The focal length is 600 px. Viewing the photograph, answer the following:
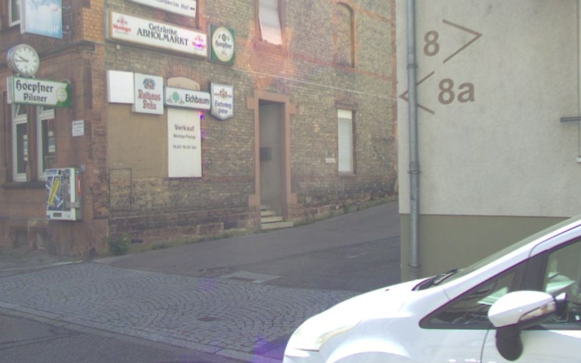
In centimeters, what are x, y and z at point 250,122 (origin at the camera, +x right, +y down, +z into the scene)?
(-107, -149, 1580)

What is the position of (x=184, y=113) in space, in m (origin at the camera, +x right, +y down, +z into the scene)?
(-2.45, -1.54, 13.77)

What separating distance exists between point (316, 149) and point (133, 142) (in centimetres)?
718

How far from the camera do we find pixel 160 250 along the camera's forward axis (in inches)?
514

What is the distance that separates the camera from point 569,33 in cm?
682

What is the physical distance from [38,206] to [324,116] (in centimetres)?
937

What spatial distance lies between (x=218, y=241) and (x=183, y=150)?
2.36m

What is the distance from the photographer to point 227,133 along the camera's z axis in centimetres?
1507

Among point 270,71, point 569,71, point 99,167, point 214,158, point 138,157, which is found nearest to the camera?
point 569,71

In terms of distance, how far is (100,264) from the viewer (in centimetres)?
1125

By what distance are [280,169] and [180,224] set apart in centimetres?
447

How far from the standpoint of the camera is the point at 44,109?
1299 cm

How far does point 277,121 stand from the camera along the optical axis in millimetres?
17369

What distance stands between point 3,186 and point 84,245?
3262 millimetres

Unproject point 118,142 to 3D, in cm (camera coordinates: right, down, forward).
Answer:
(-358, -79, 1220)

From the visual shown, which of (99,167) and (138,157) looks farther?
(138,157)

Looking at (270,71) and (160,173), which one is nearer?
(160,173)

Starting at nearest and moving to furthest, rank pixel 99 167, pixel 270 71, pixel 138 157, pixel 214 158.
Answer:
pixel 99 167, pixel 138 157, pixel 214 158, pixel 270 71

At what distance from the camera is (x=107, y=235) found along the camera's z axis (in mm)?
11915

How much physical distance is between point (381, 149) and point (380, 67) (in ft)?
9.13

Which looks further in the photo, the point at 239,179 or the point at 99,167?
the point at 239,179

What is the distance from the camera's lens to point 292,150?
686 inches

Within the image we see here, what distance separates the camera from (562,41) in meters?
6.82
